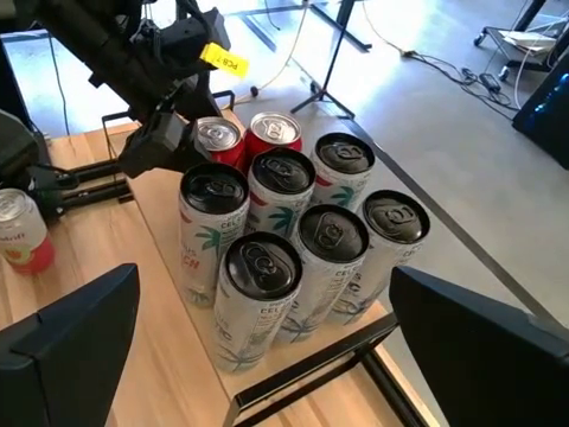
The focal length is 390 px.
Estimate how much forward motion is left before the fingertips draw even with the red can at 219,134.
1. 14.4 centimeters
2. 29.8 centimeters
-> 2
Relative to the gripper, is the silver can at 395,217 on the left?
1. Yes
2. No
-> 2
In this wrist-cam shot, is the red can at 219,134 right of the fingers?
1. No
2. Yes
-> 1
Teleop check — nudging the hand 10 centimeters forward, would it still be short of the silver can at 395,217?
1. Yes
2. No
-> 1
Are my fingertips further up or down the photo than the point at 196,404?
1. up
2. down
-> 1
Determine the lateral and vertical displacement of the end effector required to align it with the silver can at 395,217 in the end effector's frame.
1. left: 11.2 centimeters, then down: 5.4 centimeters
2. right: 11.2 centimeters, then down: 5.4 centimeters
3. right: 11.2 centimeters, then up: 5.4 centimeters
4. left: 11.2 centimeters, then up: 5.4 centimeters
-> 2
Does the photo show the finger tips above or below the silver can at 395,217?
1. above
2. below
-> 2
